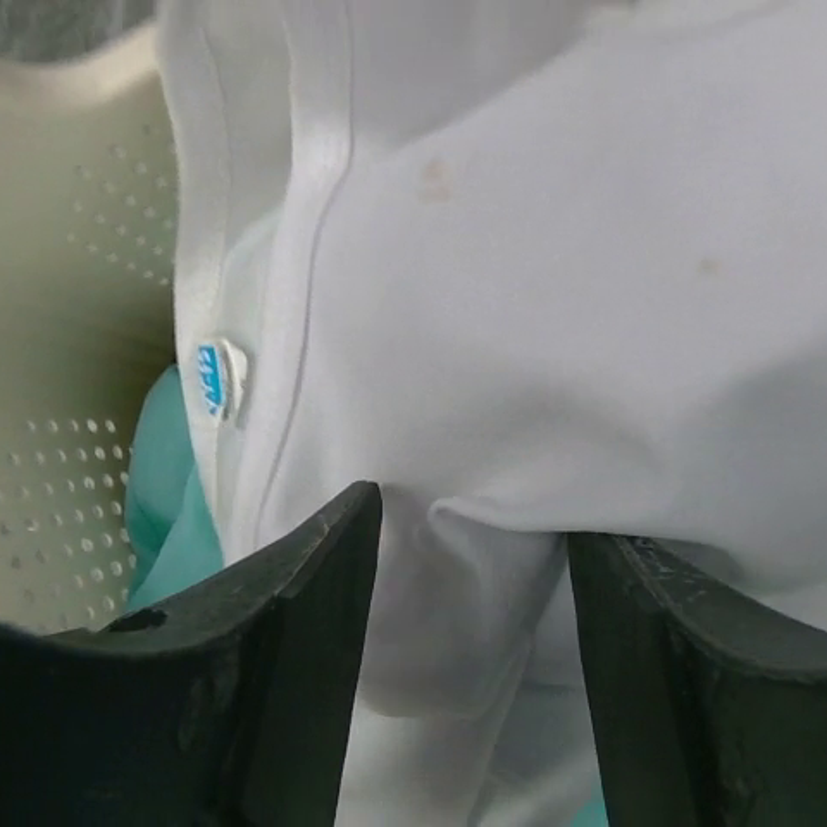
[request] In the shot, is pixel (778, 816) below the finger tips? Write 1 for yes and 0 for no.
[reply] 1
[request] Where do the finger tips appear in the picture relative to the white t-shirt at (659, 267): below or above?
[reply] below
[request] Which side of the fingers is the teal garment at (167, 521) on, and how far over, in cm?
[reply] 10 left
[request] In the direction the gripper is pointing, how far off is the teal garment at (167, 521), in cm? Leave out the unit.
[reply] 3
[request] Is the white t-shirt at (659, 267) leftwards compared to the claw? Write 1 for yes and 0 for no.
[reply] 0
